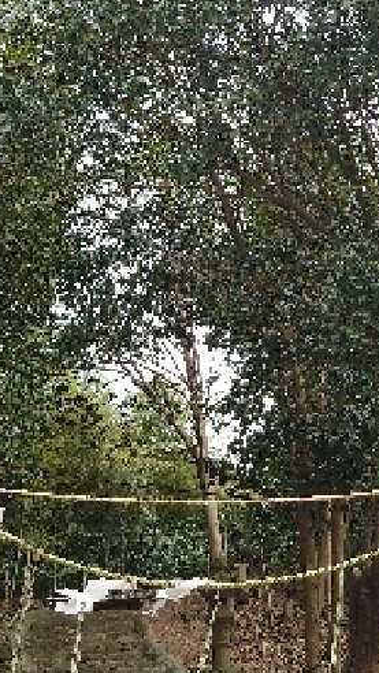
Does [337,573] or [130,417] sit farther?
[130,417]

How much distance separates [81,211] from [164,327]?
1.13 metres

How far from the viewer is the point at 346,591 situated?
30.4 ft

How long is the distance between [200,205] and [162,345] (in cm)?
154

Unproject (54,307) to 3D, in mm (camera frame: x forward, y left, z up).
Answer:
(9301, 1079, 226)

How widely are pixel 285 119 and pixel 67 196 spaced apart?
1.90 m

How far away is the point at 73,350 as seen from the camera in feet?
30.2

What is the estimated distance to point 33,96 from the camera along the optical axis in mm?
7858

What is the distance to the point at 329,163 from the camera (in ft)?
27.7

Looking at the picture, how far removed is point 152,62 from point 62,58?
0.60 meters

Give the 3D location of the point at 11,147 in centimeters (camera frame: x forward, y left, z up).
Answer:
(798, 120, 127)

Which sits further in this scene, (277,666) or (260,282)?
(277,666)

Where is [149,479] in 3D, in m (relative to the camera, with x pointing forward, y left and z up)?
(13.79, 0.48, -1.73)

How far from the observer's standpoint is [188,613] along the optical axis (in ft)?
45.7

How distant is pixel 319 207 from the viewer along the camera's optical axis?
823 centimetres

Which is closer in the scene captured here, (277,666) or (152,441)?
(277,666)

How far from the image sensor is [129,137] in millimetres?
8433

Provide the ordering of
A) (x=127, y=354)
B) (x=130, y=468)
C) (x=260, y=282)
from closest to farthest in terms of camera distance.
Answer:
(x=260, y=282)
(x=127, y=354)
(x=130, y=468)

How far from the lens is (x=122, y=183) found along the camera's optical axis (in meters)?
8.55

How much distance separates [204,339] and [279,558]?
2.46m

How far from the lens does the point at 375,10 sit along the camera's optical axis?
6.92 m

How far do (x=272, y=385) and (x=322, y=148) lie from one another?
5.53ft

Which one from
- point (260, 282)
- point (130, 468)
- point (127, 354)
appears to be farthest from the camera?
point (130, 468)
